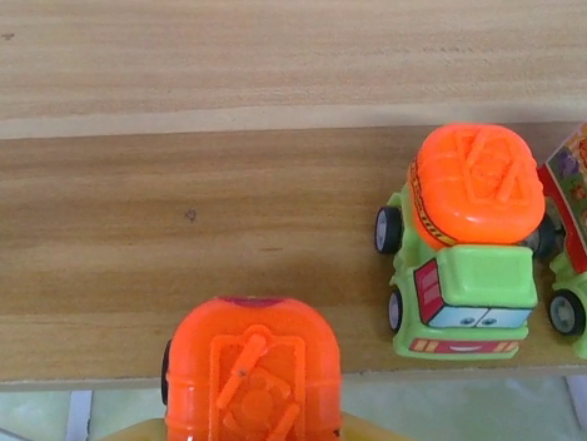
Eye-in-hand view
Question: If a robot that mixes up left and right were told to grab the one on the right in this view, which of the orange-topped block seen at <253, 407> or the truck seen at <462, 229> would it grab?
Answer: The orange-topped block

Question: If a horizontal line sweeps down the photo from its top edge, which would it touch first, the orange-topped block seen at <253, 407> or the truck?
Answer: The truck

Question: Swiping on a touchscreen showing this image from the orange-topped block seen at <253, 407> straight over to the truck, would the swipe go right or left?
Answer: Right

Question: Suppose a lens blur is added that grows stronger with distance from the camera. Which of the orange-topped block seen at <253, 407> or the truck would be less blurred?
Answer: The orange-topped block

Question: If the photo were a map with north at the top, would the truck be south of the orange-topped block seen at <253, 407>?
Answer: No

